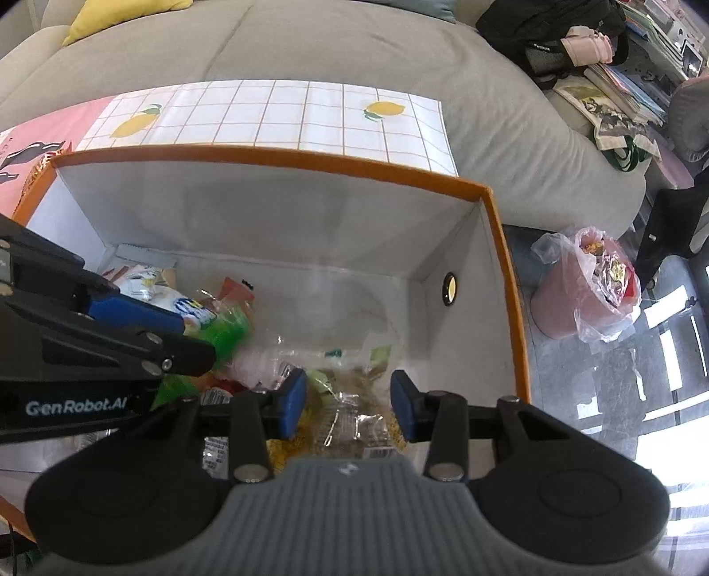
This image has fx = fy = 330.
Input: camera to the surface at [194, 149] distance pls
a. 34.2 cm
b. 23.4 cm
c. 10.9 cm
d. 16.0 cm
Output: d
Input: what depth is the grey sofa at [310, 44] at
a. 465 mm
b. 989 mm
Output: a
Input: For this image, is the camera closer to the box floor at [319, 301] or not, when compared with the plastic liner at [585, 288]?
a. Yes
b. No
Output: a
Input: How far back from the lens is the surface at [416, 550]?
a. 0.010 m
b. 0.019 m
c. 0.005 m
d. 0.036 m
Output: d
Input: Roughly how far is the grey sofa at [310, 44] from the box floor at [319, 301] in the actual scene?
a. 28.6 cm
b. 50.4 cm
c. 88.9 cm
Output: b
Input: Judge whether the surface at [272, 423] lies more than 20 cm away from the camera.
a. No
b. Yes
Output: a
